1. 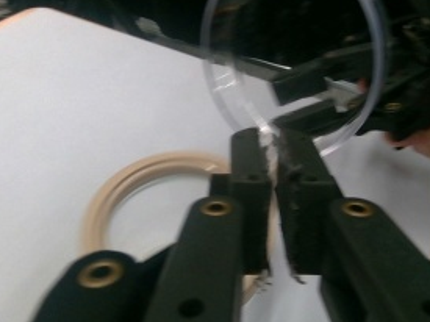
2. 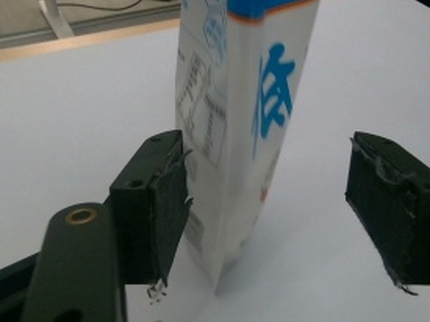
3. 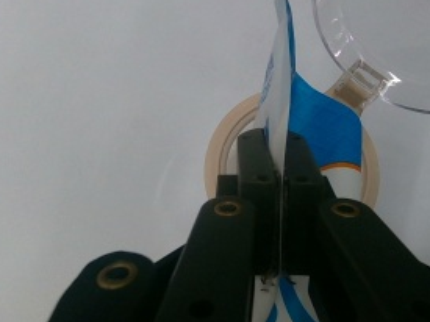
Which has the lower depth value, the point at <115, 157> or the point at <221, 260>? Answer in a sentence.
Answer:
The point at <221, 260> is closer to the camera.
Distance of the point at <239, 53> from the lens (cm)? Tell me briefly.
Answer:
Roughly 26.0 centimetres.
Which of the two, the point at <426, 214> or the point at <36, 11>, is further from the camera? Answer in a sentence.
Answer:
The point at <36, 11> is further.
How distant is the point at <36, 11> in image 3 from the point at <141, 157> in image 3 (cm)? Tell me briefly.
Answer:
Somewhere around 14.0 centimetres.
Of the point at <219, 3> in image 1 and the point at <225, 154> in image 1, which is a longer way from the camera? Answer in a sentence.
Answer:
The point at <225, 154> in image 1 is deeper.
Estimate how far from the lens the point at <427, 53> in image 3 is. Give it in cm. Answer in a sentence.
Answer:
I'd say 25.5 centimetres.
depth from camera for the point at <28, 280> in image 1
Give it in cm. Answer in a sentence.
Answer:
I'd estimate 22.1 centimetres.
